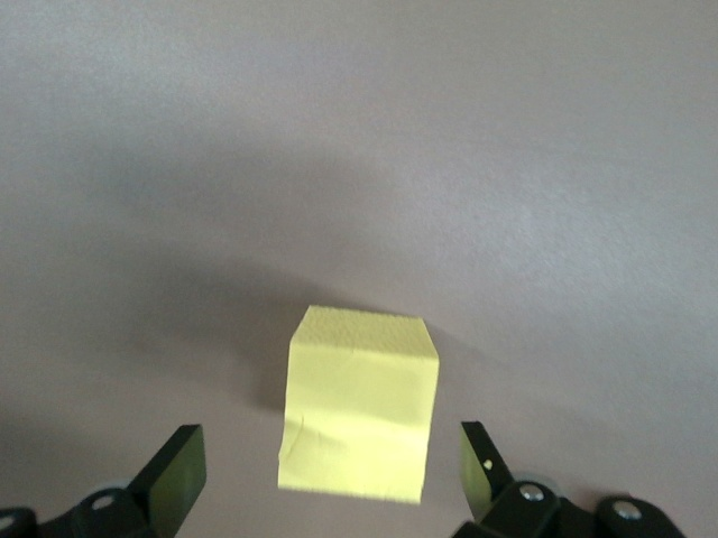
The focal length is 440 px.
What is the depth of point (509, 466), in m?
0.238
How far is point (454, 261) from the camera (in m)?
0.220
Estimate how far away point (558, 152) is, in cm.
21.0
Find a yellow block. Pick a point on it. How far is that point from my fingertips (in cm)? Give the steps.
Where the fingertips would meet: at (333, 428), depth ≈ 16.4 cm
Yellow block: at (362, 378), depth ≈ 17.6 cm
Forward = object depth − fingertip depth = 17.6 − 16.4 = 1.2 cm
Right of the fingertips ≈ 1.1 cm
Down from the fingertips ≈ -1.6 cm
Total distance = √(forward² + right² + down²) = √(1.2² + 1.1² + (-1.6)²) = 2.3 cm
